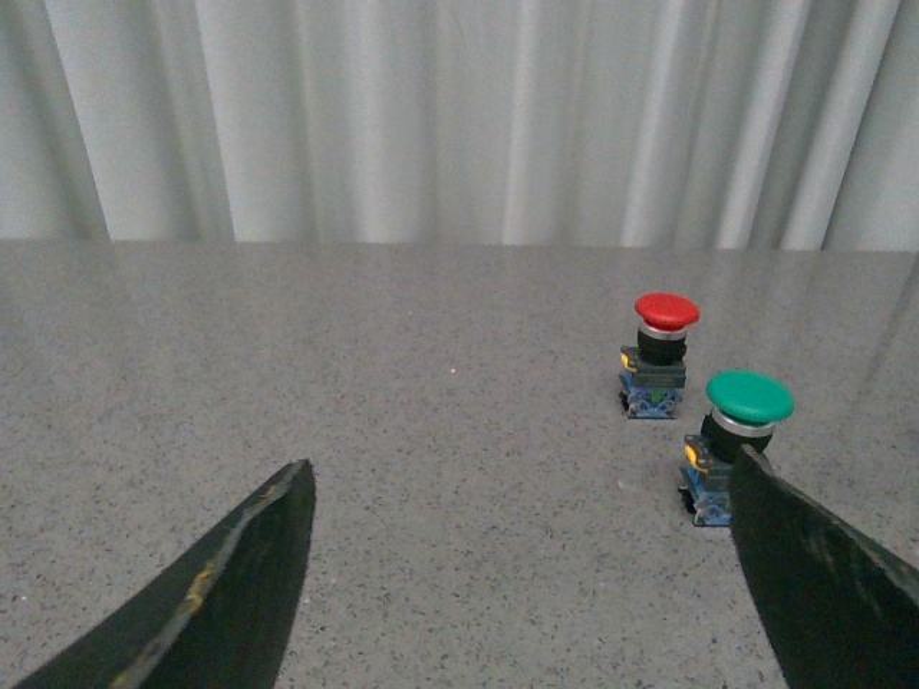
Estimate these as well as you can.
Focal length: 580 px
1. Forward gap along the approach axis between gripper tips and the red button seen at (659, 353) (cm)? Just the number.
22.7
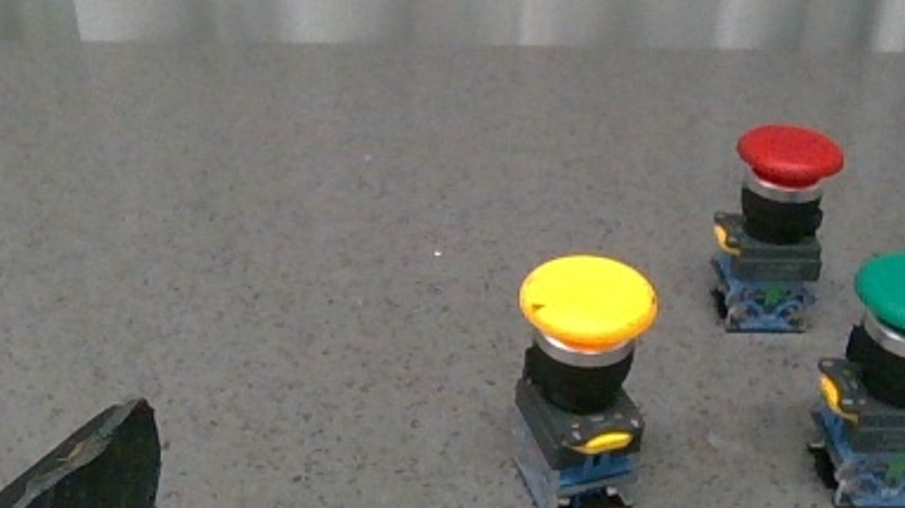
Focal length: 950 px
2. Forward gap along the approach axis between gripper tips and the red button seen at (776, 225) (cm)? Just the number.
22.8
